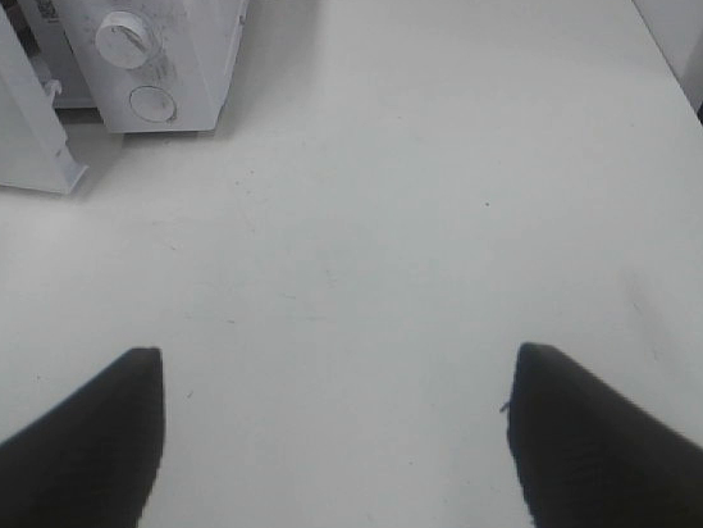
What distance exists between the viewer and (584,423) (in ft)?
0.308

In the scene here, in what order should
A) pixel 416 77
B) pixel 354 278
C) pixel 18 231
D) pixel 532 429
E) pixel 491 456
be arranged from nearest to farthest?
pixel 532 429 → pixel 491 456 → pixel 354 278 → pixel 18 231 → pixel 416 77

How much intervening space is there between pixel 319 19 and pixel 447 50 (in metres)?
0.142

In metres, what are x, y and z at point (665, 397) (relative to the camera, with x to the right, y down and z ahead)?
(0.181, 0.077, 0.383)

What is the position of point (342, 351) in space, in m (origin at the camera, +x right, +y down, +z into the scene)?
(-0.006, 0.055, 0.409)

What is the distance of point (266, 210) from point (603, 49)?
0.360 m

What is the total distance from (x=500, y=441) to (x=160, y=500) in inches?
7.50

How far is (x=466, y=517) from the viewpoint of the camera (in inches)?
13.66

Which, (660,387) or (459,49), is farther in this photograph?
(459,49)

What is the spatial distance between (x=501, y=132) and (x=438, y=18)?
185mm

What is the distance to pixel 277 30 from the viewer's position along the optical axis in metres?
0.646

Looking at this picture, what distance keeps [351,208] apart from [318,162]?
0.060m

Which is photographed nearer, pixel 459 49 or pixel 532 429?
pixel 532 429

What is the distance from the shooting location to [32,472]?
0.251 feet

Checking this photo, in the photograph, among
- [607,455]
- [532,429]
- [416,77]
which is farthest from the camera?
[416,77]

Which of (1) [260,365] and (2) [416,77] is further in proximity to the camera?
(2) [416,77]

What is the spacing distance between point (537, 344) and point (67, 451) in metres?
0.358

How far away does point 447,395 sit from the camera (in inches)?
15.29

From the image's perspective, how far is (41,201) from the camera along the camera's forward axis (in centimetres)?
50.7

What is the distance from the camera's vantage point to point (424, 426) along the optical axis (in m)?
0.377

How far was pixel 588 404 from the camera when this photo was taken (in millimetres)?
96

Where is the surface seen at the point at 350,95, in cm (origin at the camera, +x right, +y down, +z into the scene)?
(-0.1, -15.3, 57.3)

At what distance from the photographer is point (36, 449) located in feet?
0.267
